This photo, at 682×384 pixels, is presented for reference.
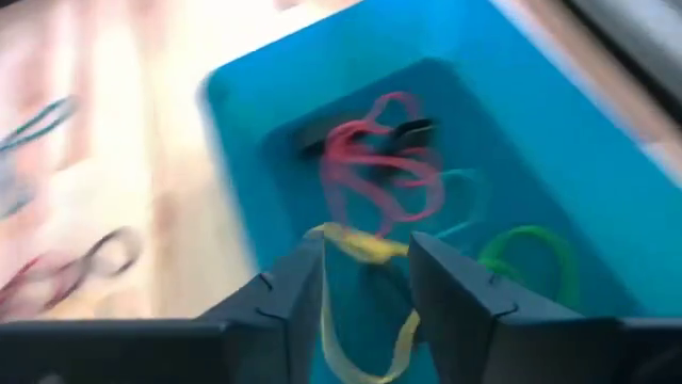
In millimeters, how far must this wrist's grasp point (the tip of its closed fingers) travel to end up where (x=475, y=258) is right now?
124

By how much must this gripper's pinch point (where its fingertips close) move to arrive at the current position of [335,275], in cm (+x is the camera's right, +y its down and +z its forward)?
(-1.3, 3.6, 11.2)

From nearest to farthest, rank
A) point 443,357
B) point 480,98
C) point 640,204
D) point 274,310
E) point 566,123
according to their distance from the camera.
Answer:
point 274,310 < point 443,357 < point 640,204 < point 566,123 < point 480,98

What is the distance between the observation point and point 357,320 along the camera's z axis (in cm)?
20.8

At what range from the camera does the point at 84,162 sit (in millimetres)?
301

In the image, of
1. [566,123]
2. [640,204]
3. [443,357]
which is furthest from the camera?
[566,123]

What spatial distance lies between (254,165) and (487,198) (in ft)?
0.525

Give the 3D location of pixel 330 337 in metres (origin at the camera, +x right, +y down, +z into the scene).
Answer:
(-0.005, 0.087, 0.205)

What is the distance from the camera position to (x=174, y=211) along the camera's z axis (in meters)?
0.265

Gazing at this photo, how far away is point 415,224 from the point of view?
223 millimetres

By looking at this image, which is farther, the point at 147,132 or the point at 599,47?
the point at 147,132

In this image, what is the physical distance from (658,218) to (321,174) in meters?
0.187

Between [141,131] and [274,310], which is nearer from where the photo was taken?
[274,310]

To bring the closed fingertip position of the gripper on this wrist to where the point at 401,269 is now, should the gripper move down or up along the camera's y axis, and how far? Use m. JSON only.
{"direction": "down", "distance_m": 0.030}

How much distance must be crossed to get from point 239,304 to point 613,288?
215mm

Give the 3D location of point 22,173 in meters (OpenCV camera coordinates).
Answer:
(-0.284, -0.015, 0.309)

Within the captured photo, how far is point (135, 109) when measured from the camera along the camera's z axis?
31.6 cm

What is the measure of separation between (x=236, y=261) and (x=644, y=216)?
0.764 feet

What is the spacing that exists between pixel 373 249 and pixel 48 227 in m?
0.265

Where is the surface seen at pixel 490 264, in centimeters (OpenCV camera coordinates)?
(8.8, 4.3, 20.1)

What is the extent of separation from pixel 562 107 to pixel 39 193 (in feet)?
1.301

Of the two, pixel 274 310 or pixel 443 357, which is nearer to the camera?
pixel 274 310

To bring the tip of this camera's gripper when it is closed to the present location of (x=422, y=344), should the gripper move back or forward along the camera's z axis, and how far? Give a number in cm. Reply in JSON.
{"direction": "forward", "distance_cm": 7.9}

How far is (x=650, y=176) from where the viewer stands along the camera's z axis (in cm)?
15.5

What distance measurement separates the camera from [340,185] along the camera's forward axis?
24.4 centimetres

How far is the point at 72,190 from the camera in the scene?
291 mm

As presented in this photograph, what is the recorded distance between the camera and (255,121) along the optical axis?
10.28 inches
